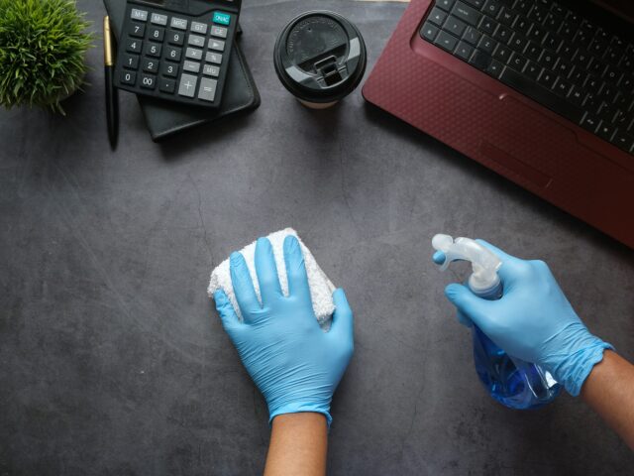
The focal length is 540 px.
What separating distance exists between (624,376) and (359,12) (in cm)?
65

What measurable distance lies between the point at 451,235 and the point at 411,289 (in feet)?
0.34

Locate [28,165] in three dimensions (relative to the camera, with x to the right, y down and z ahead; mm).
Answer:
(-459, -116, 855)

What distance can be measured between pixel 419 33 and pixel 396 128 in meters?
0.14

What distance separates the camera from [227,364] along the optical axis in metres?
0.83

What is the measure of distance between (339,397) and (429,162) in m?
0.39

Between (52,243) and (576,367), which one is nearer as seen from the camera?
(576,367)

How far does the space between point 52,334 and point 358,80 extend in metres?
0.61

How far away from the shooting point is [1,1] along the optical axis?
0.72 meters

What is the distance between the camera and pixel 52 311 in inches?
33.2

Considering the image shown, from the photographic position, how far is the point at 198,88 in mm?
792

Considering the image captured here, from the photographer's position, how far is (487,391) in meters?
0.82

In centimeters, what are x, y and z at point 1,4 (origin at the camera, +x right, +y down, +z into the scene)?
(-42, -31, 72)

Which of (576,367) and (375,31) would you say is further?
(375,31)

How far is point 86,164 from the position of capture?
85 centimetres

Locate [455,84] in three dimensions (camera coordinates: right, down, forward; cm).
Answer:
(20, -22, 79)

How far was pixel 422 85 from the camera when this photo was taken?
795 millimetres

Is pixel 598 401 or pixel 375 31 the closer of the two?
pixel 598 401

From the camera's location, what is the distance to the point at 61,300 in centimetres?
84

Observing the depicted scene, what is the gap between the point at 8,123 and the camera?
0.86 meters

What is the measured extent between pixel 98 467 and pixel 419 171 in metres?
0.68
